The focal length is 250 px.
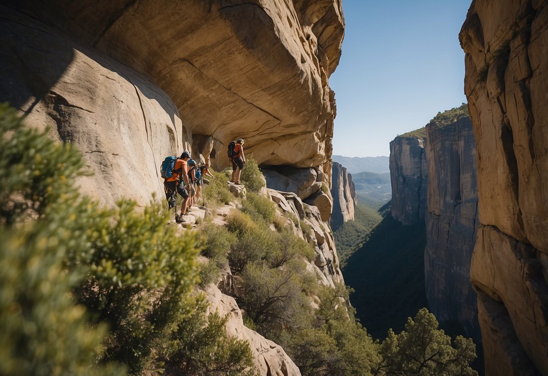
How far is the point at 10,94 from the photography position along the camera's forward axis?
403 centimetres

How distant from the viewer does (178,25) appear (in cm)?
788

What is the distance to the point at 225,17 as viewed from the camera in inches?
311

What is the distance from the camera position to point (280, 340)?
6.11 metres

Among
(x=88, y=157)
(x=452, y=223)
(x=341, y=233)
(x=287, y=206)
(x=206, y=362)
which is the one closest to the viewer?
(x=206, y=362)

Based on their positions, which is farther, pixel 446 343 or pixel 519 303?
pixel 446 343

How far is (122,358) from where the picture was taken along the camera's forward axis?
273 centimetres

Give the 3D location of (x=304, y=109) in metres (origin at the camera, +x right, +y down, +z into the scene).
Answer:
(1.67, -4.36, 14.09)

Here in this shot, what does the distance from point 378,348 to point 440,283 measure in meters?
31.0

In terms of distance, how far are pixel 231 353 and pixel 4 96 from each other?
5273 millimetres

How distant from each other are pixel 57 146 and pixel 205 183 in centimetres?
858

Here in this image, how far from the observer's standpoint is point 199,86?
10.1m

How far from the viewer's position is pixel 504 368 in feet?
22.6

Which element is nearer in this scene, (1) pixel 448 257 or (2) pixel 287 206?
(2) pixel 287 206

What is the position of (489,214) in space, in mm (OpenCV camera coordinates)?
(6832, 836, 8062)

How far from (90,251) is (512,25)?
10.2 m

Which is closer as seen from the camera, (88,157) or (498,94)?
(88,157)

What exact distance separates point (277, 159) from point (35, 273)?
18.6 metres

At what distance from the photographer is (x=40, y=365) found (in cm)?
127

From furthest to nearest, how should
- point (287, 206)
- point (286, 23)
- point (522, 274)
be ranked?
point (287, 206)
point (286, 23)
point (522, 274)

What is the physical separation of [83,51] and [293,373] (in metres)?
8.24

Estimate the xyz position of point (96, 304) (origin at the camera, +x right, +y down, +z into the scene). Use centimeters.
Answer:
(-182, 120, 262)

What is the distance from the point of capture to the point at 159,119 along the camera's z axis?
7391mm
